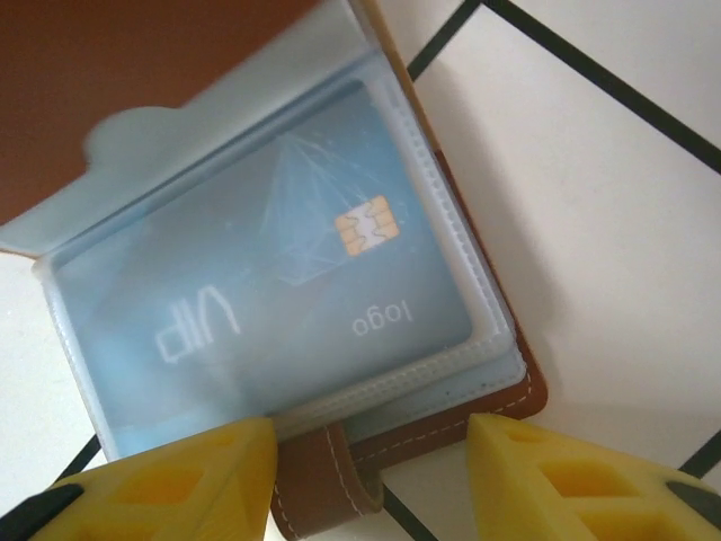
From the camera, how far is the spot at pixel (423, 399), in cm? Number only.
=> 8.9
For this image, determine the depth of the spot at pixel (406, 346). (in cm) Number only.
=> 8.9
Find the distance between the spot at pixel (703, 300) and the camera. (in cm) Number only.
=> 8.8
